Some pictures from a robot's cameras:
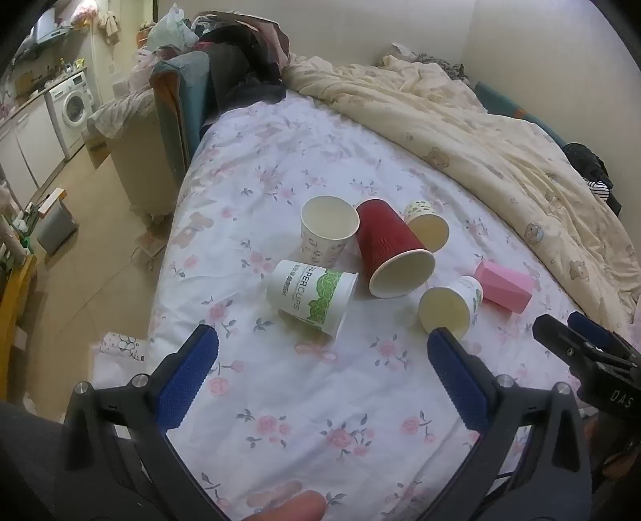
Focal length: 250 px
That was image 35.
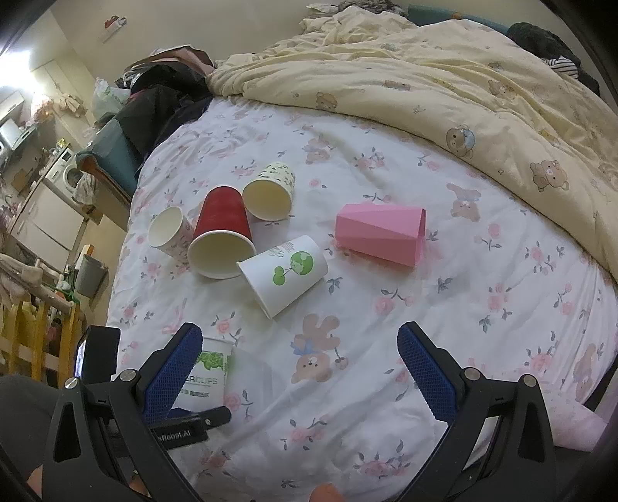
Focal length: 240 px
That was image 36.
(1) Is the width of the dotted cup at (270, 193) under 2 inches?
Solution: no
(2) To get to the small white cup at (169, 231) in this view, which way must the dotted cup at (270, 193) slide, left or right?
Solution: left
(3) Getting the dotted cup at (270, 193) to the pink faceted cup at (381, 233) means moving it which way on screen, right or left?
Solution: right
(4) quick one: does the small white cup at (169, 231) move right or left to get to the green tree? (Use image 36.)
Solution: right
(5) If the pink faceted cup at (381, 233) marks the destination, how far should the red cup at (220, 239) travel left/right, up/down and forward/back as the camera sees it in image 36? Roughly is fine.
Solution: right: 7 inches; up: 0 inches; back: 1 inch
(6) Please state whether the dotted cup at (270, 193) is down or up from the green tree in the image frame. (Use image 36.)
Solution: up
